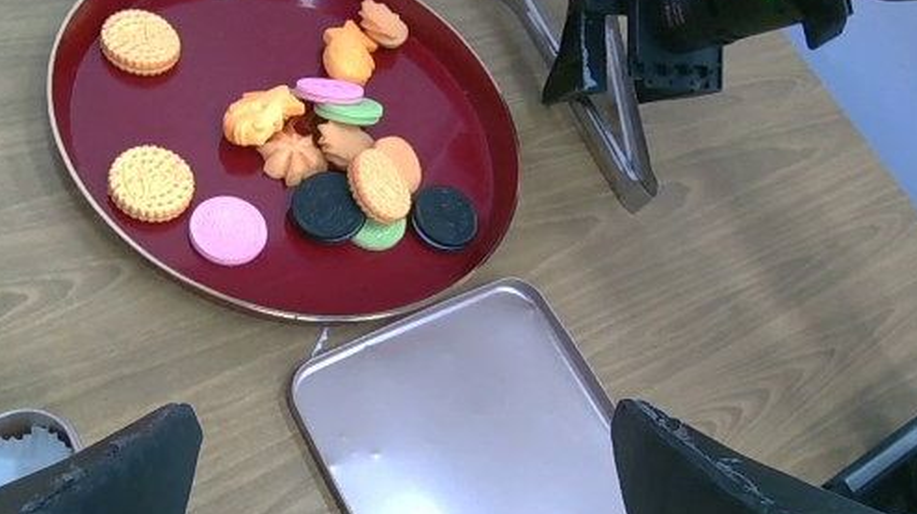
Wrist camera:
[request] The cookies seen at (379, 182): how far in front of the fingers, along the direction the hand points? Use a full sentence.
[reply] The fingertips would draw even with the cookies seen at (379, 182) after a forward move of 0.268 meters.
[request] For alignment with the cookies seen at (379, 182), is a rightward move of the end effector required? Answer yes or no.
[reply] no
